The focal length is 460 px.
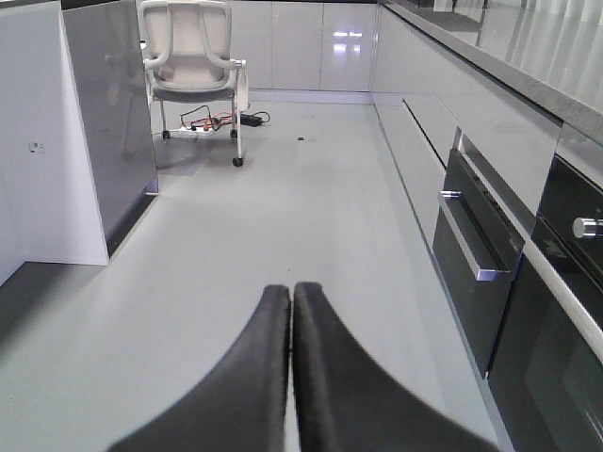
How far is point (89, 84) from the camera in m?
1.53

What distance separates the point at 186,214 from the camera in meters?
2.09

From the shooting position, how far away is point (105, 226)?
66.60 inches

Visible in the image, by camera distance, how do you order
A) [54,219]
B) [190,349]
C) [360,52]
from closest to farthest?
[190,349]
[54,219]
[360,52]

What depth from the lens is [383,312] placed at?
151.4 cm

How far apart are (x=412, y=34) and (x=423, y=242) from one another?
0.94m

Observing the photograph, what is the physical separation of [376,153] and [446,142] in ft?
4.25

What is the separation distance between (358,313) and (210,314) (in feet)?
1.56

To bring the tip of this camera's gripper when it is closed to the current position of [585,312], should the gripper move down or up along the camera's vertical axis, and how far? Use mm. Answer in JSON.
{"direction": "down", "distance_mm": 128}

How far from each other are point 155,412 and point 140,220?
40.39 inches

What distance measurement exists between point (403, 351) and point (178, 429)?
140.5cm

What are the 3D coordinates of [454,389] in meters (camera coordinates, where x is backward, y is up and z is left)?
(-1.248, -0.492, -0.435)

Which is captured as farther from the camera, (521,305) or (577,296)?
(521,305)

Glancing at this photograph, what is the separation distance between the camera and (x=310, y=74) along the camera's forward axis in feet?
12.34

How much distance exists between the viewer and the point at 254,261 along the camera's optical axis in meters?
1.76

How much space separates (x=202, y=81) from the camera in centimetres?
242.6

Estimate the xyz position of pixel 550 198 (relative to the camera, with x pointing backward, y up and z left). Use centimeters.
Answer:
(-82.5, 1.1, -45.6)

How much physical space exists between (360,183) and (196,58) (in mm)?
1044

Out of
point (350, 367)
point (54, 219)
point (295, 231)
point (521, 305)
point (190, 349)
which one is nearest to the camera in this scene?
point (350, 367)

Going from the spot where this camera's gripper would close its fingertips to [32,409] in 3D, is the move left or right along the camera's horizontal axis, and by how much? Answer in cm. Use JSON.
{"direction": "left", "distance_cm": 64.1}

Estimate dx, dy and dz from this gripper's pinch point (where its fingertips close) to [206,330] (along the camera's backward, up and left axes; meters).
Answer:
(-1.300, -0.352, 0.256)

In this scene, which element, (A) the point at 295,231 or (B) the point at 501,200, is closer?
(B) the point at 501,200

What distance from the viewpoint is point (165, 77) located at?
2.41 metres

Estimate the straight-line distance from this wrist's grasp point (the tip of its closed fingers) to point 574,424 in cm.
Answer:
83.7

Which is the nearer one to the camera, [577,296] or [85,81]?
[577,296]

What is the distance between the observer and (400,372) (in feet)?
4.24

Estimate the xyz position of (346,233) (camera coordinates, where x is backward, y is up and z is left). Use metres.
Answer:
(-1.966, -0.120, -0.234)
